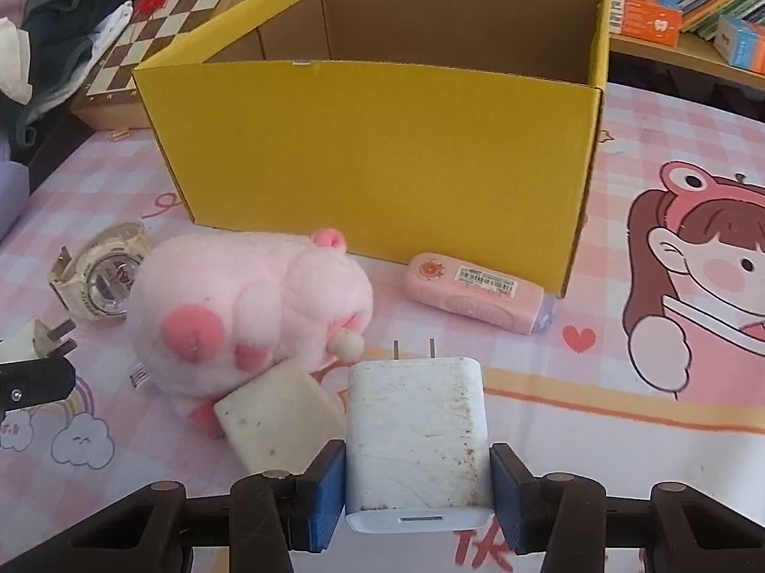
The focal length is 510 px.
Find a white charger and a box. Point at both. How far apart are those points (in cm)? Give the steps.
White charger: at (418, 434), depth: about 13.5 cm
Box: at (407, 109), depth: about 19.8 cm
Gap in the image plane: about 11.9 cm
Depth gap = 19.8 - 13.5 = 6.3 cm
Straight-line distance = sqrt(gap in the image plane^2 + depth gap^2) = sqrt(11.9^2 + 6.3^2) = 13.5 cm
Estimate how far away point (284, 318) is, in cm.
19.7
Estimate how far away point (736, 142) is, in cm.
35.5
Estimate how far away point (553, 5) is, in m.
0.310
